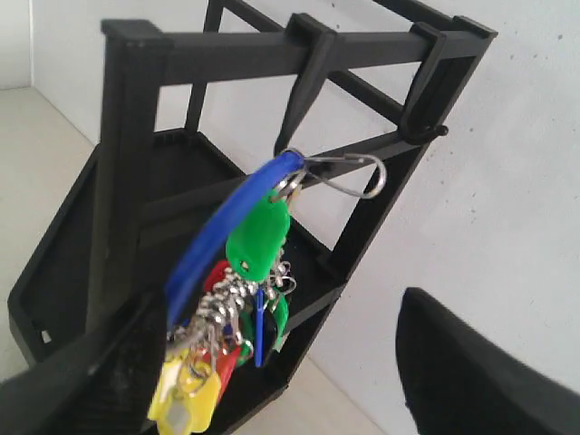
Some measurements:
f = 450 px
For this image, is the point at (180, 185) less than 20 cm away from the camera? -> No.
Please tell me whether the point at (285, 132) or the point at (25, 117) is farther from the camera. -> The point at (25, 117).
How far away from the viewer does the point at (131, 72) sit? -> 10.9 cm.
Tell me how far into the scene the point at (282, 346) sits, measured from the camera. -> 44.1 cm.
